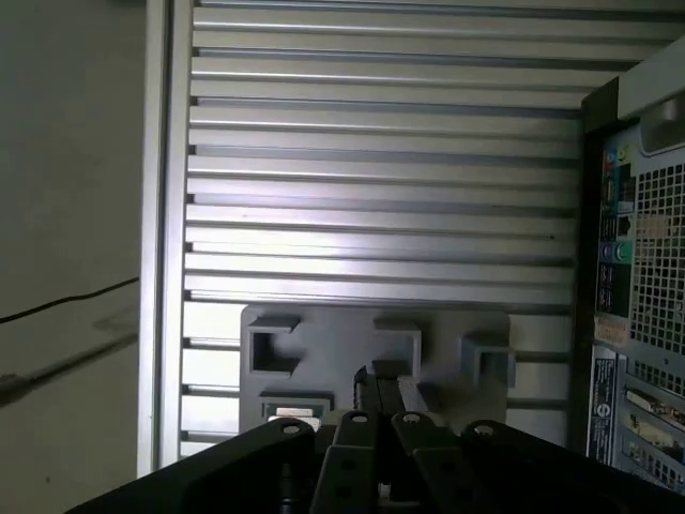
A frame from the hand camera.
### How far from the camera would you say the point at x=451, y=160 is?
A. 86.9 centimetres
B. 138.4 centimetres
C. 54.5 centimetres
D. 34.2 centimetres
D.

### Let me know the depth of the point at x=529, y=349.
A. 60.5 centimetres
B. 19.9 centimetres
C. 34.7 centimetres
C.

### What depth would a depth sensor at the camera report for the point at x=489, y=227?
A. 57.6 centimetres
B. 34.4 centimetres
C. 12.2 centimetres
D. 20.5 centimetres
B.

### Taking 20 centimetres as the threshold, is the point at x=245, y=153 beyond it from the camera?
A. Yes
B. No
A.

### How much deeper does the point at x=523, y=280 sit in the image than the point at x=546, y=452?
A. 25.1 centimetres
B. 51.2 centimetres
A.

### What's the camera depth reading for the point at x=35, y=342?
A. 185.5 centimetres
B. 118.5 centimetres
B.

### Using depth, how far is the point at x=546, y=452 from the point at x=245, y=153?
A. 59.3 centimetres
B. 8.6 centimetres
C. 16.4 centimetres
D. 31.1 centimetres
D.

